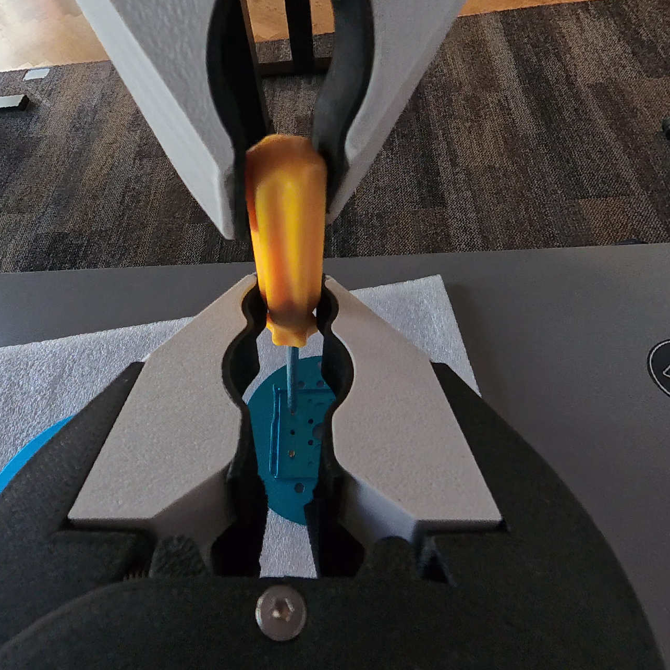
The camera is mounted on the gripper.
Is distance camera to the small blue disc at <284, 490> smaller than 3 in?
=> No.
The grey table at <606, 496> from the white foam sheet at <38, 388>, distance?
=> Just about 11.1 in.
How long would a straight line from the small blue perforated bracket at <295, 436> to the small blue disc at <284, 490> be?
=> ~1.0 in
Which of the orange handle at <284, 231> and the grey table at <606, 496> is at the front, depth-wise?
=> The orange handle is nearer.
